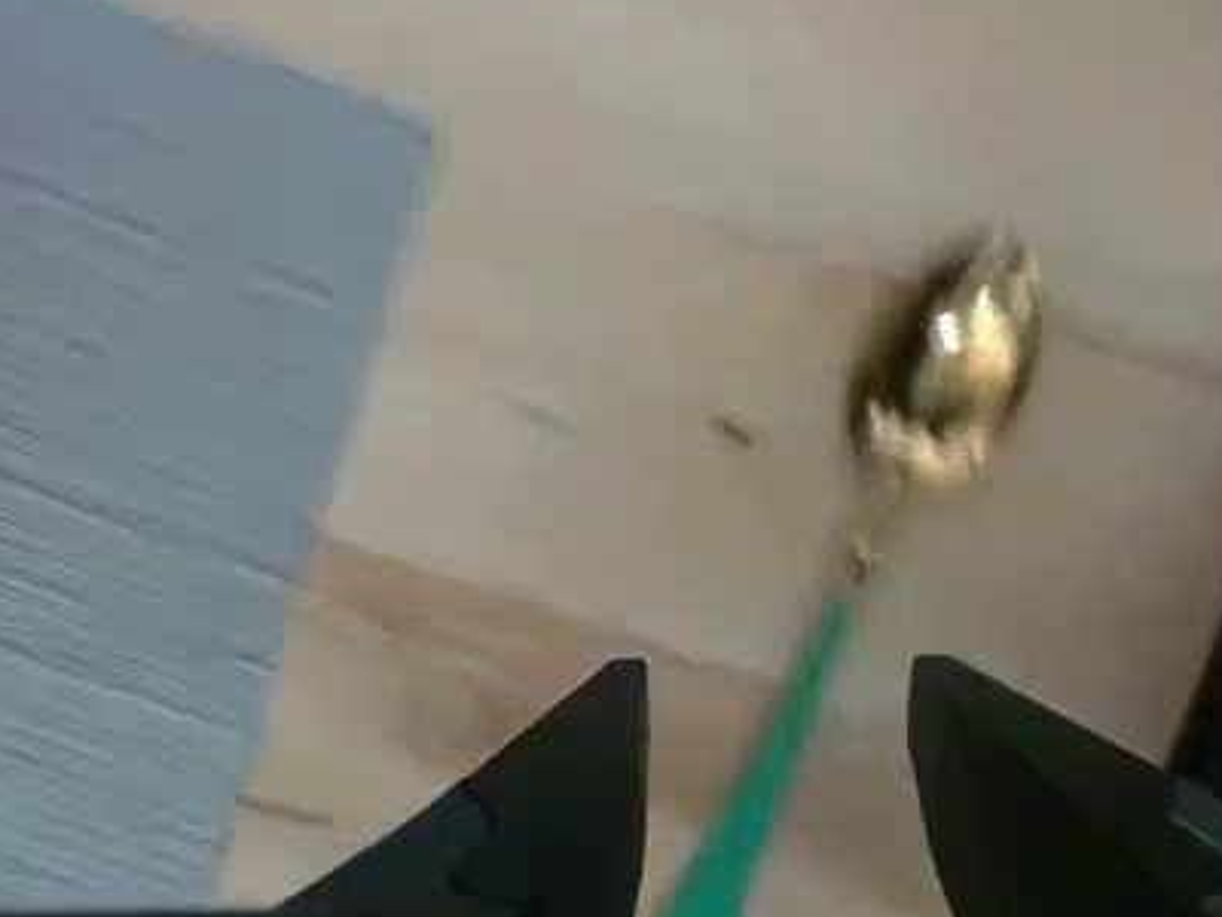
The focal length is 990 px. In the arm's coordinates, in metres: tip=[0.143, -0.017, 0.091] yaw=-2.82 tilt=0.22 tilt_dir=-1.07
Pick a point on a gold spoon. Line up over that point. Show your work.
Gold spoon: at (945, 374)
Going straight down, the gripper lands at: (750, 541)
Error right in the image ≈ 0.039 m
Error up in the image ≈ 0.035 m
Image right, in the arm's axes = (cos(yaw), sin(yaw)) = (cos(-2.82), sin(-2.82)) = (-0.949, -0.316)
Image up, in the arm's axes = (-sin(yaw), cos(yaw)) = (0.316, -0.949)
Move = error right × image right + error up × image up = 0.039 × (-0.949, -0.316) + 0.035 × (0.316, -0.949) = (-0.026, -0.046) m
New position = tip + move = (0.143, -0.017) + (-0.026, -0.046) = (0.117, -0.063) m
Length of the move = √((-0.026)² + (-0.046)²) = 0.053 m
Lined up to begin with (within 0.02 m)? 0.053 ≥ 0.02, so no
